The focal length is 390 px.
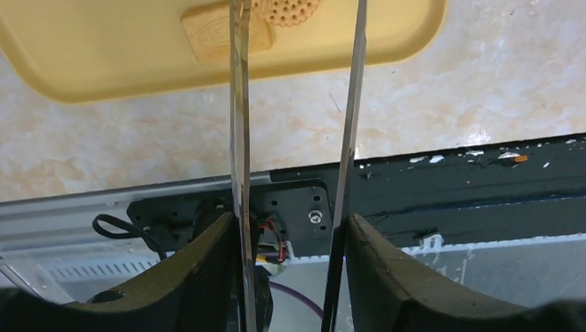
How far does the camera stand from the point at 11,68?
0.968 feet

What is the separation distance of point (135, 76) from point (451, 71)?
23.7 centimetres

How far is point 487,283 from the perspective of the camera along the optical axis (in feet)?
1.419

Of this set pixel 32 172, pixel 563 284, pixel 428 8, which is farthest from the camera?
pixel 563 284

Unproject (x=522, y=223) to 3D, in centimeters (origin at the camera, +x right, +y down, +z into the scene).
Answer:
(22.3, 5.6, 37.1)

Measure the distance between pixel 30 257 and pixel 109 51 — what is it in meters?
0.304

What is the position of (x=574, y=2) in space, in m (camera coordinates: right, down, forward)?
(0.183, -0.106, 0.249)

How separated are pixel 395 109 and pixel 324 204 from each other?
112mm

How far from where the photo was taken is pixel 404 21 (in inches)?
10.19

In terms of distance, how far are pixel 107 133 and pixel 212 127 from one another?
0.095m

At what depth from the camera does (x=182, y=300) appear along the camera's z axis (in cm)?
7.3

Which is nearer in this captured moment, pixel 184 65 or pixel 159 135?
pixel 184 65

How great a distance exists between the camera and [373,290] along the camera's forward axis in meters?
0.098

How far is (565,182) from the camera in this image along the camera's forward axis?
0.341 metres

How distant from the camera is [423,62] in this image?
280mm

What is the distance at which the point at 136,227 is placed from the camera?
392 millimetres

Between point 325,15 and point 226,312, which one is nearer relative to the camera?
point 226,312

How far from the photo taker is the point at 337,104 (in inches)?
12.00

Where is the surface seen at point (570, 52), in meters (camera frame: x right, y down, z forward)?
(0.195, -0.079, 0.270)

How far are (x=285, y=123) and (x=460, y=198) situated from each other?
0.179 metres

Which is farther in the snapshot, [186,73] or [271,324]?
[271,324]

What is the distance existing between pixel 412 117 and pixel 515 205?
0.142m

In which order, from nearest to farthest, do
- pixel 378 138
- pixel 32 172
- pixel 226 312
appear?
1. pixel 226 312
2. pixel 378 138
3. pixel 32 172
